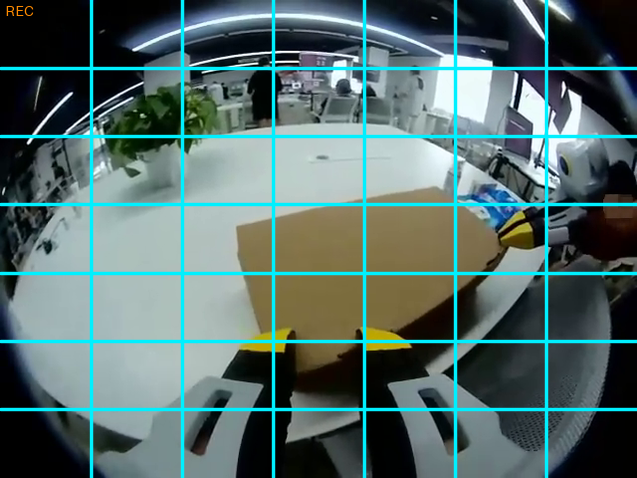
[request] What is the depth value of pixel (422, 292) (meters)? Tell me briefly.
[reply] Depth: 0.15 m.
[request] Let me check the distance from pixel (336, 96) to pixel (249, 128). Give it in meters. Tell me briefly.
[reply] About 1.35 m apart.
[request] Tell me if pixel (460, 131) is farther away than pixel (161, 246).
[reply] Yes.
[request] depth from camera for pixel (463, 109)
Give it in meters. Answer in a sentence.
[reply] The camera is 3.35 m from pixel (463, 109).
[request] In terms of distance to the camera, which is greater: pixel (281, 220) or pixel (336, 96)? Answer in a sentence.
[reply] That's pixel (336, 96).
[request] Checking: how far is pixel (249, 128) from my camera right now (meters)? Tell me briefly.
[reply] Approximately 2.65 m.
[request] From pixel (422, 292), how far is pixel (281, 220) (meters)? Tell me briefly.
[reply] About 0.14 m, straight-line.
